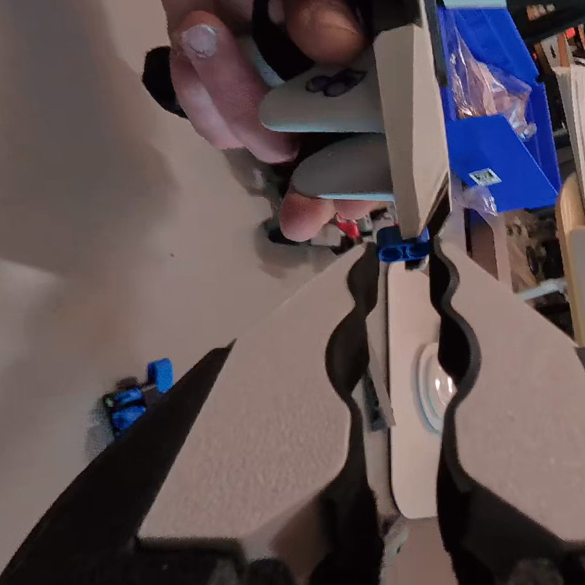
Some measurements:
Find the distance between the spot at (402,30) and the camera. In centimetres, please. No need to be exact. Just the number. 15
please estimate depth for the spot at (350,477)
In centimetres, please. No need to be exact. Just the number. 7
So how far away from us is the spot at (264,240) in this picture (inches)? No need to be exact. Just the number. 14
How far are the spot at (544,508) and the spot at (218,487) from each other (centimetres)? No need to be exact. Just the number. 4
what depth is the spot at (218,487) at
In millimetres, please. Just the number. 73
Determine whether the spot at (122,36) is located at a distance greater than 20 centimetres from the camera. yes
